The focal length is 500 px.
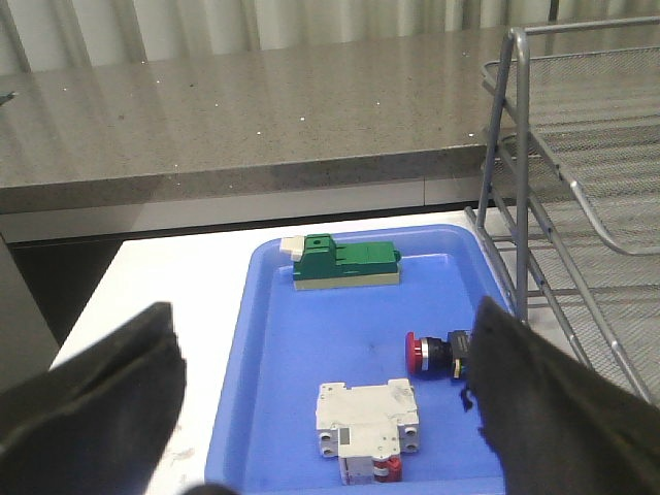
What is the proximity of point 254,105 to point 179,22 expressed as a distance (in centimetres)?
49.9

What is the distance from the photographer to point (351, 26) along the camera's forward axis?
1178 mm

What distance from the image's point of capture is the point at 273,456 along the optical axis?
40.0 centimetres

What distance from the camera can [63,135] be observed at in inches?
32.10

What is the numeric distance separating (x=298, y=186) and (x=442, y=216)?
0.20m

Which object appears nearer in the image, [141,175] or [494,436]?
[494,436]

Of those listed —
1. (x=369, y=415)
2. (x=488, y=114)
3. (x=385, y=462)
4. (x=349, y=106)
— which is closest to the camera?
(x=385, y=462)

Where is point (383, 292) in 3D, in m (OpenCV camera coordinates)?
(0.057, 0.074, 0.553)

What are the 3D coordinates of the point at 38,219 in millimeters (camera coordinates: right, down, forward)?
(-399, -8, 697)

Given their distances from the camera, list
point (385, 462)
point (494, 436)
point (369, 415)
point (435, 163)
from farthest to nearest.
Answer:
point (435, 163) > point (369, 415) > point (385, 462) > point (494, 436)

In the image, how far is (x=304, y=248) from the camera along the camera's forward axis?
555mm

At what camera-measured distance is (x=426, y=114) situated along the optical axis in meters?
0.74

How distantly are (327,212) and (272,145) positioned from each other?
0.12 m

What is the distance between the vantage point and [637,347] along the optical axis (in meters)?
0.45

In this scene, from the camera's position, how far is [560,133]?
19.14 inches

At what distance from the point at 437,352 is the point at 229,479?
0.19 metres

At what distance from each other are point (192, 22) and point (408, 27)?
0.51 metres

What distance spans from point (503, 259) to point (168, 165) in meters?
0.44

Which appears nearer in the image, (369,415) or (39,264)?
(369,415)

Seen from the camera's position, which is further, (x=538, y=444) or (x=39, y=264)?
(x=39, y=264)

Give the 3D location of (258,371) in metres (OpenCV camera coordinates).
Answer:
(-0.067, 0.137, 0.471)

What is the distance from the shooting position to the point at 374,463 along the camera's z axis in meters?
0.35

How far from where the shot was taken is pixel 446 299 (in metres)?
0.53
